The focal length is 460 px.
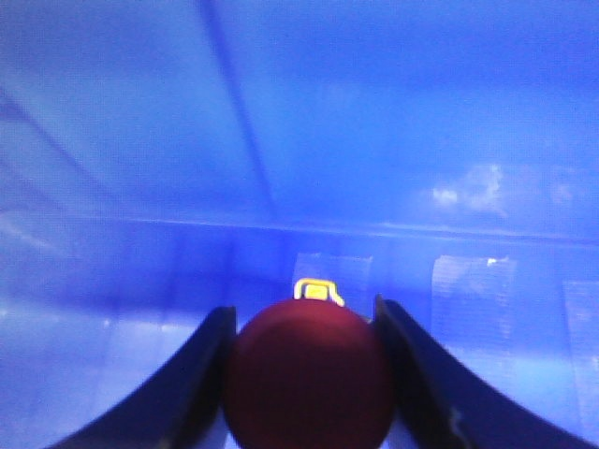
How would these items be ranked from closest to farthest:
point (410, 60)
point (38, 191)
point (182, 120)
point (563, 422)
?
point (410, 60) < point (182, 120) < point (563, 422) < point (38, 191)

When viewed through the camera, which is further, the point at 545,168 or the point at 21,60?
the point at 545,168

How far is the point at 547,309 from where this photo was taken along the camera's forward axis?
0.585 feet

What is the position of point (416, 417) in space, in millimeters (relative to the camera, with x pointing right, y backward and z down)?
(21, -83, 37)

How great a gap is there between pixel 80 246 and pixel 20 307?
3.3 cm

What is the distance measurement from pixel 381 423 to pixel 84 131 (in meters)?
0.118

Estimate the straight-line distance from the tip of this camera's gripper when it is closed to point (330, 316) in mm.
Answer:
22

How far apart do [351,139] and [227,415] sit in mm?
80

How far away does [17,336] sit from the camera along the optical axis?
0.185m

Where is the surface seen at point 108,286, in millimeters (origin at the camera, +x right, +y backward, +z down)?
(-78, -192, 30)

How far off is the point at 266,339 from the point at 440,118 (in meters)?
0.072

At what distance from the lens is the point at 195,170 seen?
6.30 inches

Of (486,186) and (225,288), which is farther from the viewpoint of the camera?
(225,288)

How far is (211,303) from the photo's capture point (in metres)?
0.188

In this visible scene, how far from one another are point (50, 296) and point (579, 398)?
0.207 metres

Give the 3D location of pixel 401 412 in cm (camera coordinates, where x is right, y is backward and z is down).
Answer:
(2.1, -9.3, 4.0)

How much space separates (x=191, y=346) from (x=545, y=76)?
0.096 meters

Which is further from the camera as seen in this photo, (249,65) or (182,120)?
(182,120)

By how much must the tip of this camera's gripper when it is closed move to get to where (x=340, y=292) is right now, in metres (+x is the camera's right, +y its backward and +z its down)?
(0.015, -0.072, 0.000)

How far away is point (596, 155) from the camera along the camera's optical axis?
131 mm

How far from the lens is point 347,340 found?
9.5cm

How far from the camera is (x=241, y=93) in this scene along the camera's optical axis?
0.390ft

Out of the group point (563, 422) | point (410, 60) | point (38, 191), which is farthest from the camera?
point (38, 191)

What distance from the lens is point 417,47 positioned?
0.327 ft

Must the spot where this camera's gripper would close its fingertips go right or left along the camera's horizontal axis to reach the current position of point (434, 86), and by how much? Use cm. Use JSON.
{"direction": "right", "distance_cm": 3.0}

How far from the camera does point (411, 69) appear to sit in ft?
0.347

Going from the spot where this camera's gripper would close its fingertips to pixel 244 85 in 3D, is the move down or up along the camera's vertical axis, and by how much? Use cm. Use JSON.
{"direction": "up", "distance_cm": 6.4}
